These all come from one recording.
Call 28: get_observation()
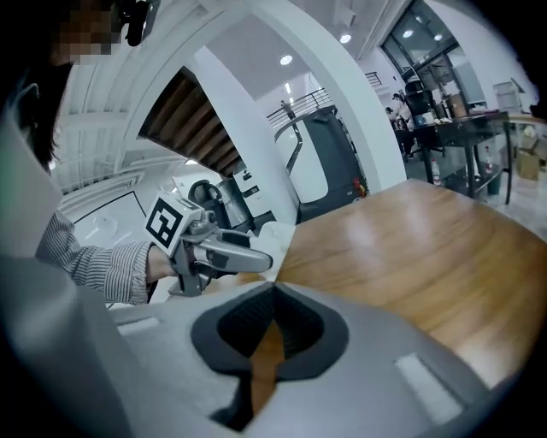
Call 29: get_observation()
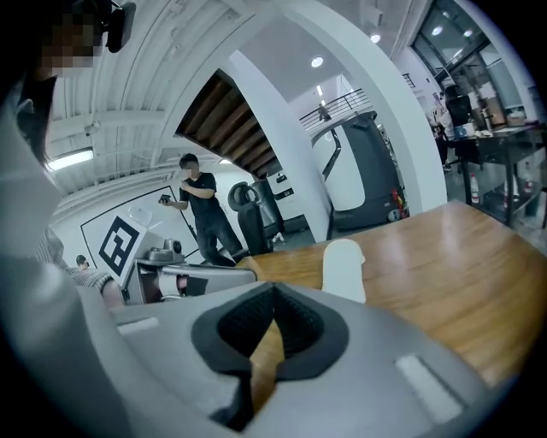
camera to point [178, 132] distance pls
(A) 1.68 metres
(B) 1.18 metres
A
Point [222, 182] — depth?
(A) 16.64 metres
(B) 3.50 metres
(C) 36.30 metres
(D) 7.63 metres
B
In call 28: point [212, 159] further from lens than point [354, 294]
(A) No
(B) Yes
B
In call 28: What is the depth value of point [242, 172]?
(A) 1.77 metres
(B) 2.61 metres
A
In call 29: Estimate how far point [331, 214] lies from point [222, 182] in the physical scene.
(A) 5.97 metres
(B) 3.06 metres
B
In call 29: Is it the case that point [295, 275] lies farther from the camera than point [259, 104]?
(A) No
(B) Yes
A
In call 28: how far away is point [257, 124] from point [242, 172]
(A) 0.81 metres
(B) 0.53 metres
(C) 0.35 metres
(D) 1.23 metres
A
